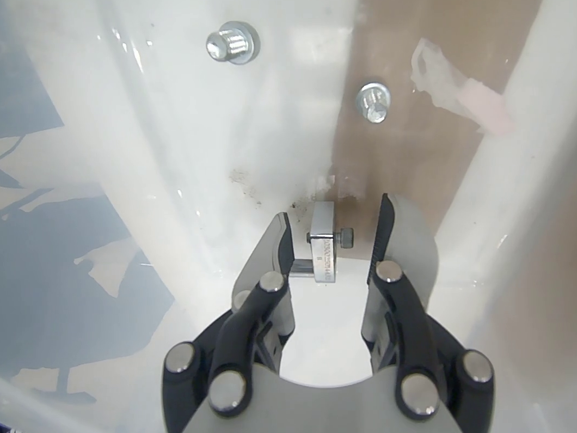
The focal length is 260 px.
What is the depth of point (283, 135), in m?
0.11
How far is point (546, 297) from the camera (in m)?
0.12
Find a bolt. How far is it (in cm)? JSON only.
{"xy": [232, 44], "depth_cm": 8.4}
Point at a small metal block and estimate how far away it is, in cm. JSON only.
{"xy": [324, 251], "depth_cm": 11.6}
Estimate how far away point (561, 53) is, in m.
0.09
